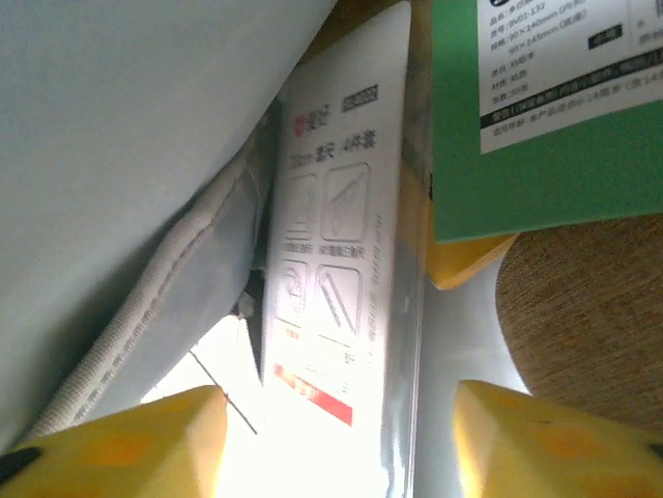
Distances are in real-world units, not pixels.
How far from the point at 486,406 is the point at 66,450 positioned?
72 mm

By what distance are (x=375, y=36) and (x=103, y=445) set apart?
0.123m

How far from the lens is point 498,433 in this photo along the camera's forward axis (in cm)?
7.0

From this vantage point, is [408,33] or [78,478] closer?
[78,478]

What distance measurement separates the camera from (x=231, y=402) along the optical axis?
38.8 cm

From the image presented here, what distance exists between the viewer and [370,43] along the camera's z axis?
4.90 inches

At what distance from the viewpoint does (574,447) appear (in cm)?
6.3

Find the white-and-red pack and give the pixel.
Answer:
(337, 270)

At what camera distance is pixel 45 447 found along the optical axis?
0.064 metres

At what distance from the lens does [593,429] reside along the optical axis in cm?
6.8

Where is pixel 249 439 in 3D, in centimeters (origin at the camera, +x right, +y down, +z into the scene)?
(-7.1, 16.0, 35.1)

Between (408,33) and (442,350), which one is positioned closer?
(408,33)

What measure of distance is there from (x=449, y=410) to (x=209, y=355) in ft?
1.029

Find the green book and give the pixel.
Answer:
[518,156]

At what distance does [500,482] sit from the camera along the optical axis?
70mm

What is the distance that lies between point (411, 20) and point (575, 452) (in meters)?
0.108

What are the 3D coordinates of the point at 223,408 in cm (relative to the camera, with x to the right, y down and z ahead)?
(-2.5, 3.5, 9.3)

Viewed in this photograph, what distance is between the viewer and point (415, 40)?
112mm

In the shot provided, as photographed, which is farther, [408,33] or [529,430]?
[408,33]
